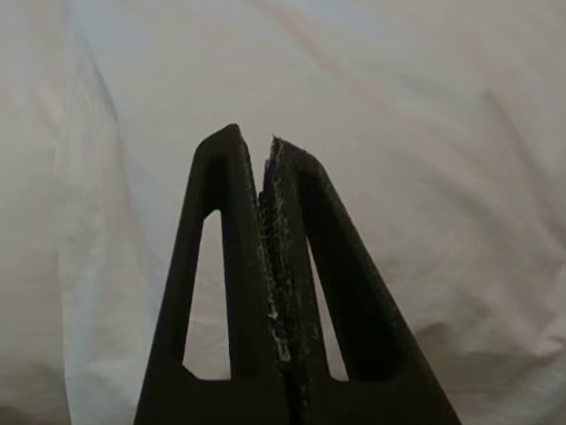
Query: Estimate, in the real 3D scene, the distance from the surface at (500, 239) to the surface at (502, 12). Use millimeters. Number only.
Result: 149
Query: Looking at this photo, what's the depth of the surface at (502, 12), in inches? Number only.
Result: 18.7
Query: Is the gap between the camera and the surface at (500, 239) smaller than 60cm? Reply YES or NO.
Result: YES
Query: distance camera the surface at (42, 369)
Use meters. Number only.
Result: 0.441
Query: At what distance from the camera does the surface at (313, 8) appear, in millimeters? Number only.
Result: 465
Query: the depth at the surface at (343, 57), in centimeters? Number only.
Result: 44.4
